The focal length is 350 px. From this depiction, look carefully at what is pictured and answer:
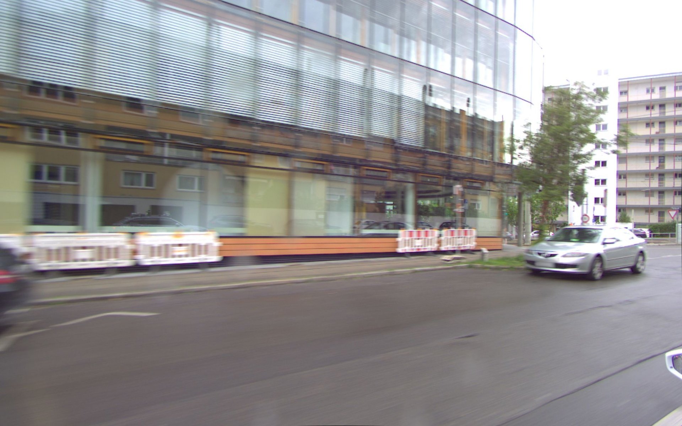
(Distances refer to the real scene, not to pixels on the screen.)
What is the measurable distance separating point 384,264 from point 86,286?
852 cm

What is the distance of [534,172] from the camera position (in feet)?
39.0

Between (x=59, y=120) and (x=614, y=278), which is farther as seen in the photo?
(x=614, y=278)

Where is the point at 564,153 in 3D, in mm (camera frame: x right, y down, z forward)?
(8024, -2185, 12725)

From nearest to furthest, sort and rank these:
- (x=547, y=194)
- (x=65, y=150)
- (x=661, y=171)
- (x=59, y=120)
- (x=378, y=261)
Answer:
(x=59, y=120) → (x=65, y=150) → (x=547, y=194) → (x=378, y=261) → (x=661, y=171)

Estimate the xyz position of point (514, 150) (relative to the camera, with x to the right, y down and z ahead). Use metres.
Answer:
(6.18, -2.26, 12.62)

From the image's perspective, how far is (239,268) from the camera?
10.7 m

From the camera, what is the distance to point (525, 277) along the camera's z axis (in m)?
10.1

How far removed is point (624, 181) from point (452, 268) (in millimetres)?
65279

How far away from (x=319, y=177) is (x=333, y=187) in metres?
1.33

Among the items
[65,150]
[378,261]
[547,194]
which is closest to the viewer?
[65,150]

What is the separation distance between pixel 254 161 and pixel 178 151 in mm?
2185

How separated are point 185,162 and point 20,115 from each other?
13.3 feet

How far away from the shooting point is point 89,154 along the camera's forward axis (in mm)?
8703

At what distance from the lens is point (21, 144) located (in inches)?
327

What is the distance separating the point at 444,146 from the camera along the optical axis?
14702 mm

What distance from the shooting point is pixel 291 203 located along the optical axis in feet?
38.3

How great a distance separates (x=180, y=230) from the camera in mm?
11212

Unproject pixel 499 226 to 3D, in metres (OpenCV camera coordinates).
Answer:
(7.52, 0.49, 16.83)

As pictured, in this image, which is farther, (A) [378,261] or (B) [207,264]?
(A) [378,261]

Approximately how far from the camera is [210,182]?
11.3 m

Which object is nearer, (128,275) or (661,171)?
(128,275)

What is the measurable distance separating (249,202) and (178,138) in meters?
2.66
